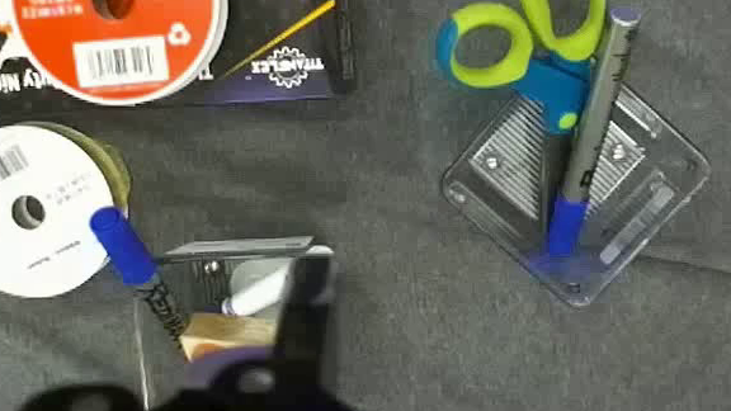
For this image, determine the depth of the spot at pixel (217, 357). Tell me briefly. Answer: Its depth is about 523mm.
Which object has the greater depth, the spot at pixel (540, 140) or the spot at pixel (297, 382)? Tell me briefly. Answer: The more distant is the spot at pixel (540, 140).
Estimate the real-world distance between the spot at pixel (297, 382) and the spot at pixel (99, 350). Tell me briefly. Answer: I'd say 500mm.
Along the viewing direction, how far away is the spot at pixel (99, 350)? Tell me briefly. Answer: About 587mm.
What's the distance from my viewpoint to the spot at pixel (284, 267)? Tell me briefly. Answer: Depth: 546mm.
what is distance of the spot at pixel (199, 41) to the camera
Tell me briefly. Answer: Roughly 483mm.
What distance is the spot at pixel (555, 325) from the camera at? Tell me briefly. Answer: That's 563mm.
